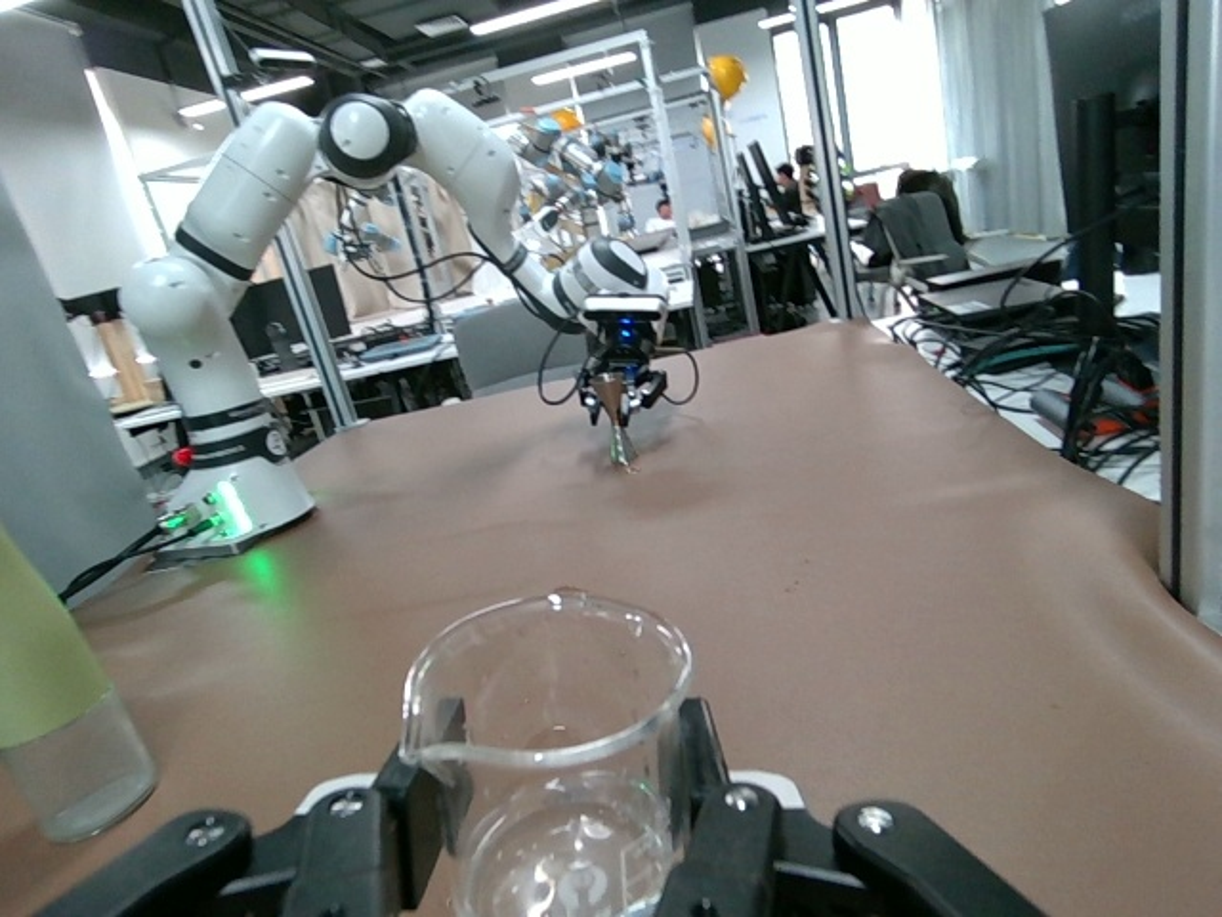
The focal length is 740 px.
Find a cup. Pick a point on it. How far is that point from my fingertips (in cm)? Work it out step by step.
Where the fingertips would meet: pixel (567, 731), depth ≈ 16.4 cm
Cup: pixel (562, 772), depth ≈ 12.7 cm
Ahead = object depth − fingertip depth = 12.7 − 16.4 = -3.7 cm
Right of the fingertips ≈ 0.2 cm
Down from the fingertips ≈ -0.6 cm
Total distance = √(ahead² + right² + down²) = √((-3.7)² + 0.2² + (-0.6)²) = 3.8 cm
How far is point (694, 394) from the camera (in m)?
1.269
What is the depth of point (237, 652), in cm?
72.8
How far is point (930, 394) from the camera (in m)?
0.982
